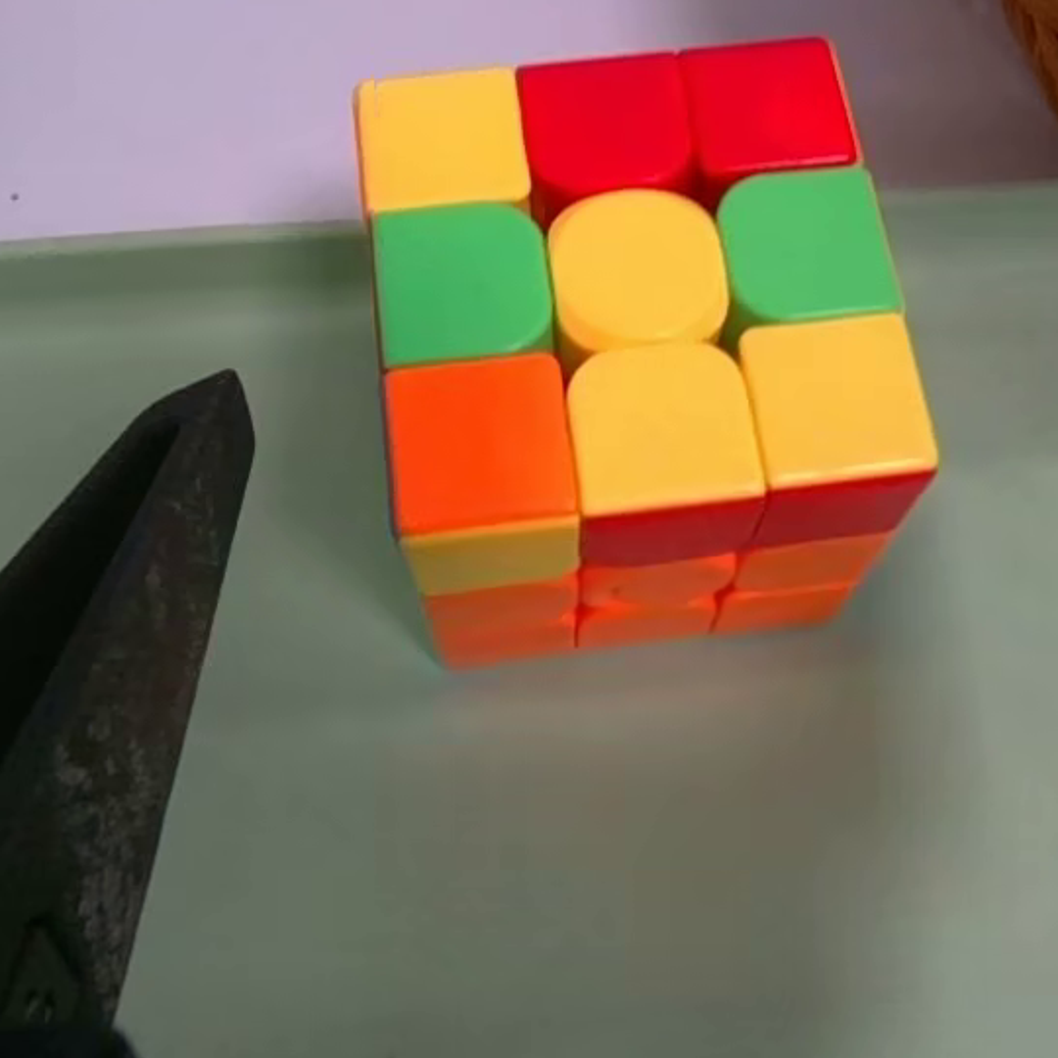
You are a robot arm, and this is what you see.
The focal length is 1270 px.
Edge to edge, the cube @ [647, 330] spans 1.9 centimeters.
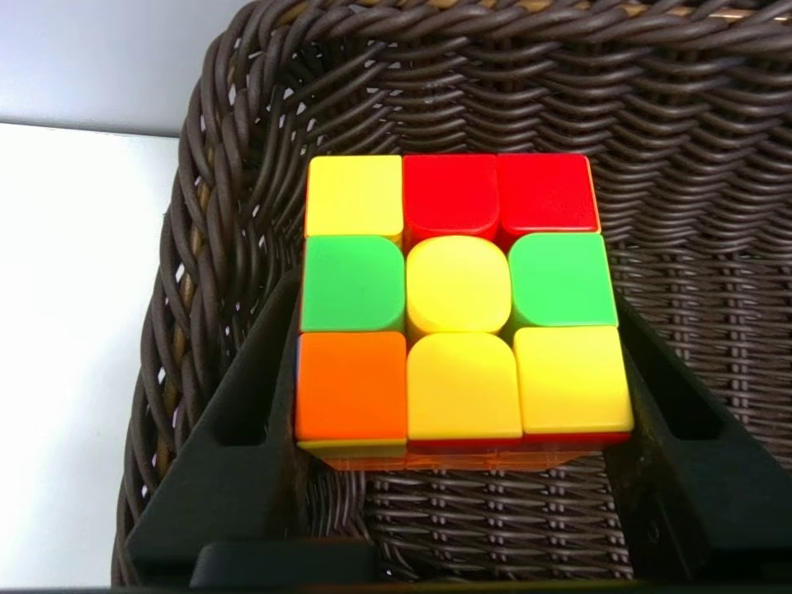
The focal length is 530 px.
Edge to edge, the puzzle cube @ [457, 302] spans 1.9 centimeters.
